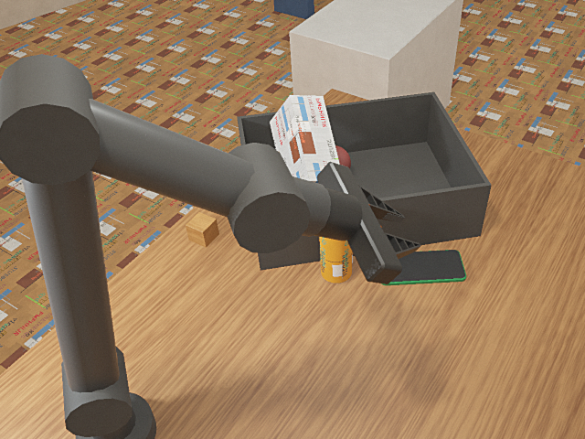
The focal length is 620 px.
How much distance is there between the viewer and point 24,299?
2298 millimetres

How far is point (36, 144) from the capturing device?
0.495m

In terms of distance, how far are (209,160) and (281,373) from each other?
45.1 centimetres

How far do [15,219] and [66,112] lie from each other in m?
2.354

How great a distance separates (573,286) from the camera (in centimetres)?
100.1

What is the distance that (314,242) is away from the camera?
3.426ft

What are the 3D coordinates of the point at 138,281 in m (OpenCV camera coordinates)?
(-0.263, 0.106, 1.068)

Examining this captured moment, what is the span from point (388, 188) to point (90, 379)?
0.686 meters

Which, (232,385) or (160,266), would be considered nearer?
(232,385)

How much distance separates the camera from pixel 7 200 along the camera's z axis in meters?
2.719

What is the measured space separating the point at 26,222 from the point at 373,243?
227.4 cm

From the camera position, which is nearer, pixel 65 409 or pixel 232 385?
pixel 65 409

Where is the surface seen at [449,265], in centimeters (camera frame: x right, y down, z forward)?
(26.7, 7.9, 104.0)

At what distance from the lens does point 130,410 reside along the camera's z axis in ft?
2.488

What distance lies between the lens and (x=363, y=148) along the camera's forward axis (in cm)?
129.5

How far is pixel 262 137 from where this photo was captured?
1239 millimetres

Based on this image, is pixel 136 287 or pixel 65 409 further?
pixel 136 287
